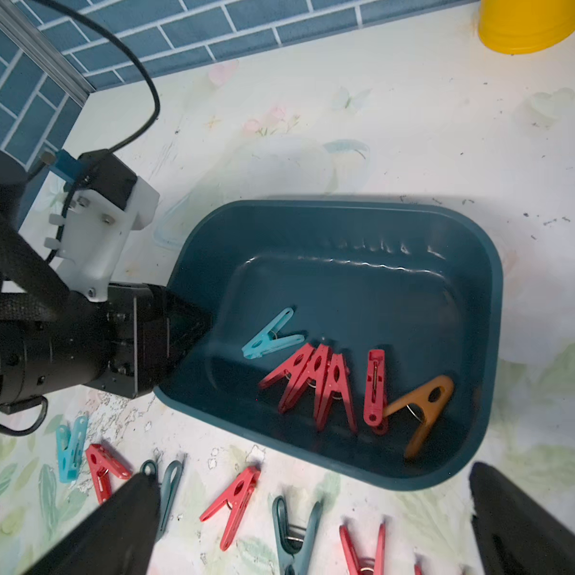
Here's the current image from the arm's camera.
Prompt: How big is the sideways gap from the hand to the box at pixel x=364, y=298, and which way in cm?
Response: Right 5.0 cm

Prompt: Forward gap along the gripper's axis between gripper tips and the box at pixel x=364, y=298 in cm?
Response: Approximately 18.8 cm

